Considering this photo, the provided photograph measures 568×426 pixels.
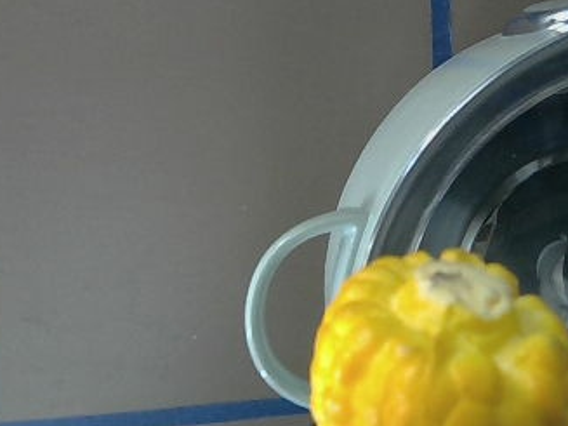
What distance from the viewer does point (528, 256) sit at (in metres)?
0.377

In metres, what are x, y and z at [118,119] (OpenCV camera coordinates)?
(-0.080, -0.046, 0.403)

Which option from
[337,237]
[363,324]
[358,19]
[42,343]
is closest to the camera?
[363,324]

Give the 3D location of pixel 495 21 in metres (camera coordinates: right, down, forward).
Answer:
(0.106, -0.096, 0.391)

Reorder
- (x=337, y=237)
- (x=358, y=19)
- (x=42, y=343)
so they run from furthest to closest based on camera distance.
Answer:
(x=42, y=343), (x=358, y=19), (x=337, y=237)

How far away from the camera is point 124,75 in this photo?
1.313 feet

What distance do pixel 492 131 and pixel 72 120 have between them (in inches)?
8.63

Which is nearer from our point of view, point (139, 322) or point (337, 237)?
point (337, 237)

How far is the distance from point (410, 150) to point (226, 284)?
0.168 meters

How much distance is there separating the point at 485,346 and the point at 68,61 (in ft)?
1.058

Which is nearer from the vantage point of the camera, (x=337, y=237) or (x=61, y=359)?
(x=337, y=237)

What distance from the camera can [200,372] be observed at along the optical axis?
0.420m

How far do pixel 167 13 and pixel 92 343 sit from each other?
0.553ft

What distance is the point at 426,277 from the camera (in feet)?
0.429

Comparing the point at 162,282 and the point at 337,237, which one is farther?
the point at 162,282

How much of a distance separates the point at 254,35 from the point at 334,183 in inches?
3.27

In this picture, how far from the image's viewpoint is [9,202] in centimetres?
41.0

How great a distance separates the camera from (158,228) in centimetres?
41.0

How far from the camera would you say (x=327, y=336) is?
132 mm

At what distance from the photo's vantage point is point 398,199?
0.877ft

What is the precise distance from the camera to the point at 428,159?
0.267 m

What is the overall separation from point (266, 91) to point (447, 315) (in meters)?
0.287

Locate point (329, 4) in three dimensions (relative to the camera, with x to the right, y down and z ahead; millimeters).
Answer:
(22, -103, 392)
